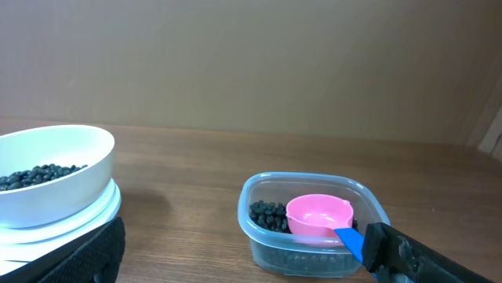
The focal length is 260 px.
The arm's lateral step to align the jaws with the pink scoop at x=319, y=214 is 8.6 cm right.
Looking down the gripper's axis, the fingertips are behind the pink scoop at x=319, y=214 by 17.3 cm.
